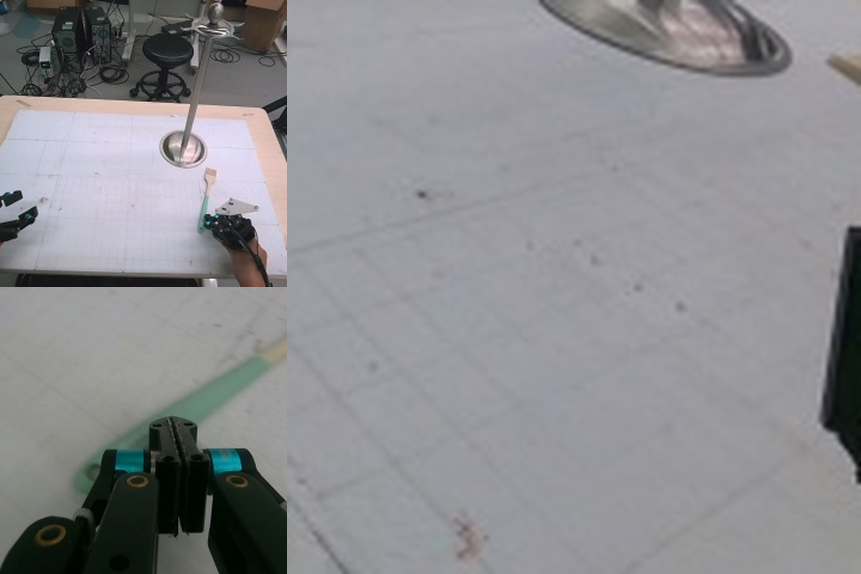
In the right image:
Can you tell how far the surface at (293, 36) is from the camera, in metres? 0.377 m
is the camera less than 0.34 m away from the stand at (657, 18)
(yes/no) no
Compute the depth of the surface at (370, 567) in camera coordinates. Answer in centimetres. 18.2 cm
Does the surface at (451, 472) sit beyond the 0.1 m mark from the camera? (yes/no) yes
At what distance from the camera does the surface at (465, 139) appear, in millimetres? 342 mm
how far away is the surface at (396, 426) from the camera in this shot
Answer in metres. 0.214 m
